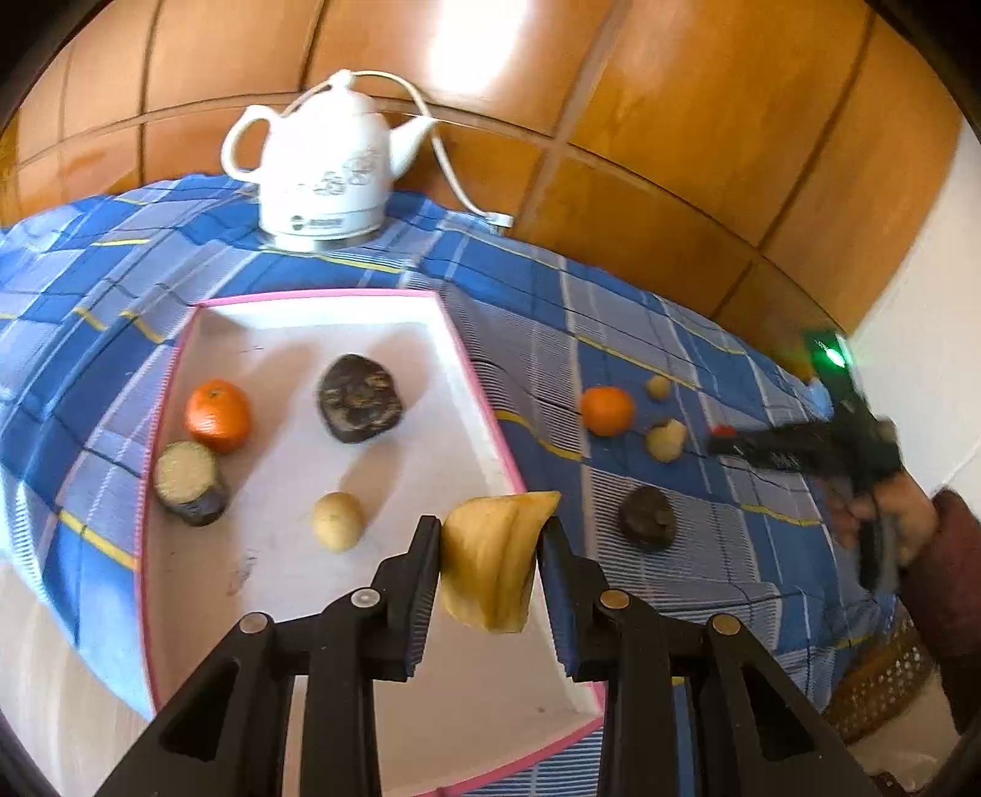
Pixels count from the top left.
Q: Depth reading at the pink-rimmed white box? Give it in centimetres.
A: 14.0 cm
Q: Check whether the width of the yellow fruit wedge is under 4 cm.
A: yes
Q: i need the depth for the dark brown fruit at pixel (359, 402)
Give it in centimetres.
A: 19.5 cm
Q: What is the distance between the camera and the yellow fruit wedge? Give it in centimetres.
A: 10.3 cm
